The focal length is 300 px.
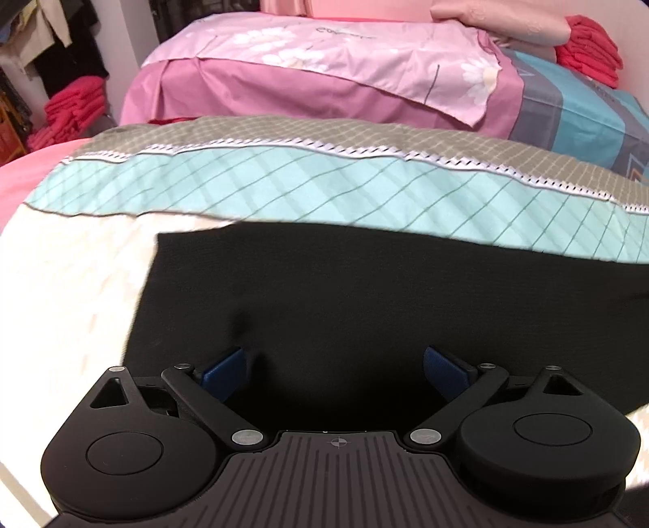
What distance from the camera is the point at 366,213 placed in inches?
8.77

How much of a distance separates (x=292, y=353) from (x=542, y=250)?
8.01 inches

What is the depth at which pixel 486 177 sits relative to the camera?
0.235 meters

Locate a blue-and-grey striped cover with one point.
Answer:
[576,106]

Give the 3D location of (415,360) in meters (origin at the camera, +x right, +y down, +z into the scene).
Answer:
(0.045, 0.048, 0.162)

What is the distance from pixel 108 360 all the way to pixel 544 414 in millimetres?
241

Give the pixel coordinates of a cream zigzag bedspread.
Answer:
(69, 293)

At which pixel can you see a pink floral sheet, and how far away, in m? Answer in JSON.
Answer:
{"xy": [333, 53], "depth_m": 0.563}

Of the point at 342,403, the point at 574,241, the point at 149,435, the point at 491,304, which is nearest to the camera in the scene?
the point at 149,435

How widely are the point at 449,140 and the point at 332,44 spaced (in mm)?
550

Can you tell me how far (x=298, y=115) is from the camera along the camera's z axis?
0.655 meters

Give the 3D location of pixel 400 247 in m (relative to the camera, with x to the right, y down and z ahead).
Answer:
(0.043, -0.018, 0.197)

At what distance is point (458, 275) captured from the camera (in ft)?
0.616

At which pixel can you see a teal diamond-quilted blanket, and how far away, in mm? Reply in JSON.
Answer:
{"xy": [325, 191], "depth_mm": 231}

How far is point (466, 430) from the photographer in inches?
2.27

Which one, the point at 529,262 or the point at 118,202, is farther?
the point at 118,202

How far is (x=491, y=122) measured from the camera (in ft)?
1.932

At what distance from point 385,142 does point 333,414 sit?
0.233 meters

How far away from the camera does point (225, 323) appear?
17.3 centimetres

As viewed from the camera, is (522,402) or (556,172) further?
(556,172)

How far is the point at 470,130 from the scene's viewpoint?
0.616 m
